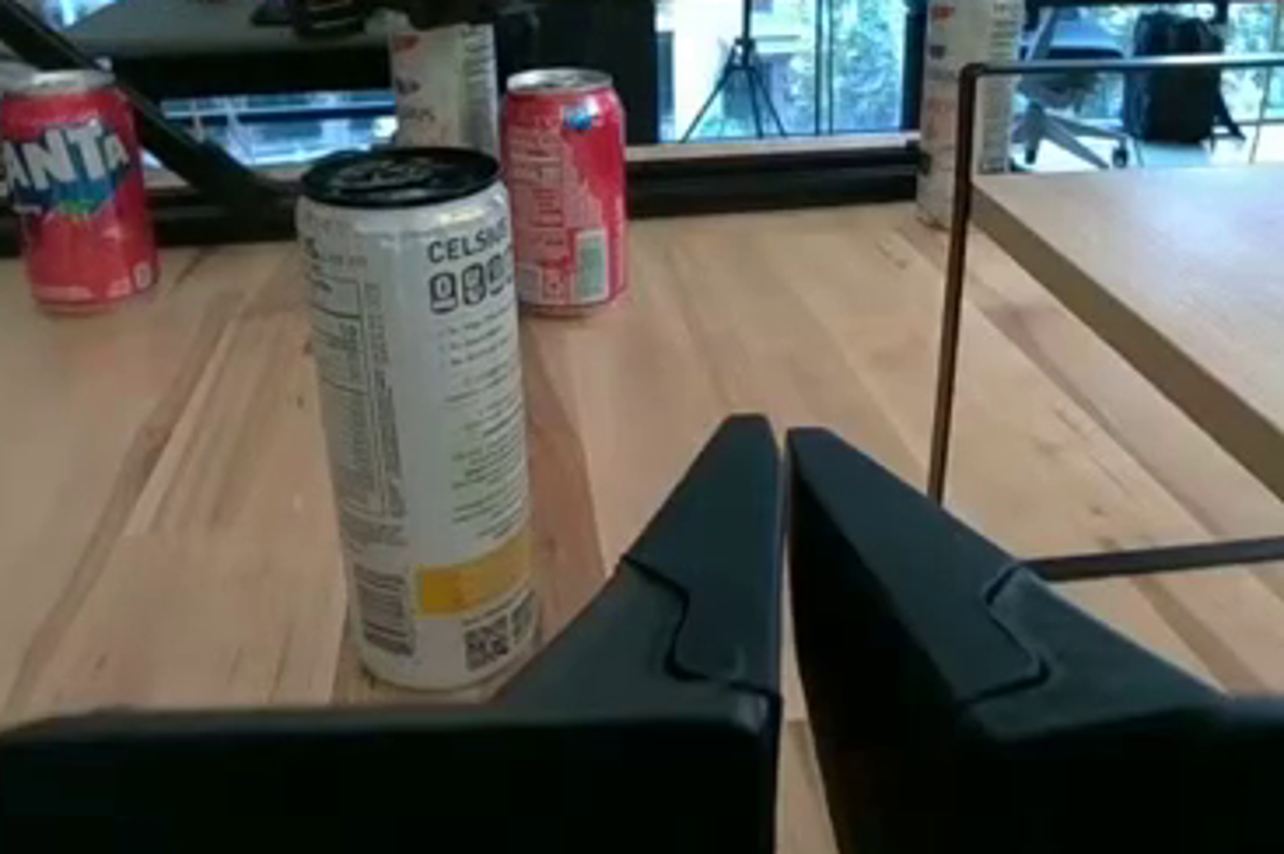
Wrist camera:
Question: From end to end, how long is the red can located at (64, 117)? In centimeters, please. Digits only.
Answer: 12.4

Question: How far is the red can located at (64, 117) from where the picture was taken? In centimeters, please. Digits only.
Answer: 57.7

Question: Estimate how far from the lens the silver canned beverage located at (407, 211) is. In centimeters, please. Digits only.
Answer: 28.6

